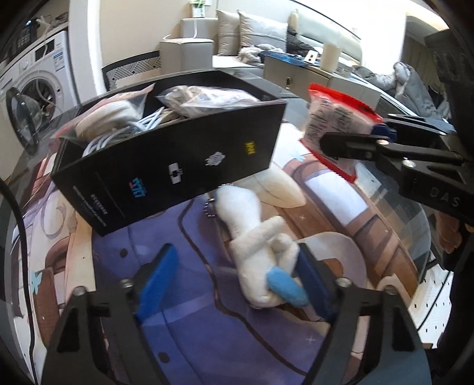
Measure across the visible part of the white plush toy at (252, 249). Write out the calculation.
Real size ≈ 3.6 cm
Edges: (232, 256), (289, 237)
Size in the image = √((289 - 232)² + (256 - 237)²) = 60 px
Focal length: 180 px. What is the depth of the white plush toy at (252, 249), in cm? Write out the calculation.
Depth = focal length · real size / size in the image = 180 · 3.6 / 60 = 10.8 cm
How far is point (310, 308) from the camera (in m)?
0.104
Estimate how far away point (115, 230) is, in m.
0.126
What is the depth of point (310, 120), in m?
0.121
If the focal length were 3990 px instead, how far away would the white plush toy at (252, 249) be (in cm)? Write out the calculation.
Depth = focal length · real size / size in the image = 3990 · 3.6 / 60 = 239.4 cm
